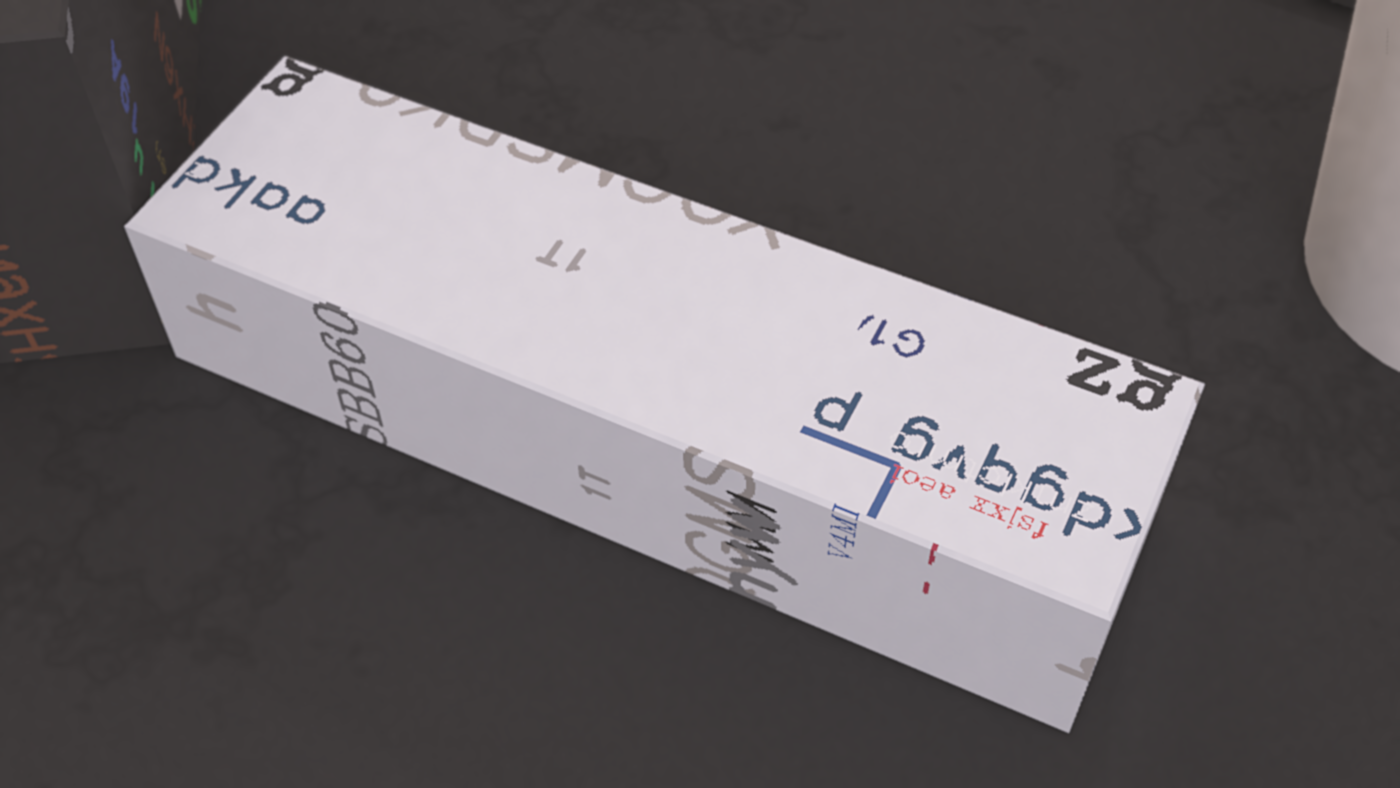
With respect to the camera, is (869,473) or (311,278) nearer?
(869,473)

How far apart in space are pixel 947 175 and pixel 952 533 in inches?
4.63

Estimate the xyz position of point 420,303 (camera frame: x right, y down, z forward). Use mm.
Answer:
(-46, -15, 280)

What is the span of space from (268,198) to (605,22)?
4.36 inches

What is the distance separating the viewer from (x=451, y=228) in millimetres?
291

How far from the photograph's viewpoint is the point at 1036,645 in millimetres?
259

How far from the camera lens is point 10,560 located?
29.5 cm

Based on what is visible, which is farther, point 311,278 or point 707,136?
point 707,136

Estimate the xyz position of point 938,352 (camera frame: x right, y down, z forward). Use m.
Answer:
(0.038, -0.007, 0.274)

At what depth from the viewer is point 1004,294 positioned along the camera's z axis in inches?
13.00

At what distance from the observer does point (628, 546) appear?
29.5 cm

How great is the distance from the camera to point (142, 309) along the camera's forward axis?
31.4 centimetres

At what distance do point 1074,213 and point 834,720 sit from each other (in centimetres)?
12.4

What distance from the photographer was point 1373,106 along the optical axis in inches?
11.30

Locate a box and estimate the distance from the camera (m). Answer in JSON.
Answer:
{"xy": [674, 379], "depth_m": 0.271}

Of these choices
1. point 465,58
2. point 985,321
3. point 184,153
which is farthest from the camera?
point 465,58

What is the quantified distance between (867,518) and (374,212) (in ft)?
0.34

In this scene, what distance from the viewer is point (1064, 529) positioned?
0.25 m
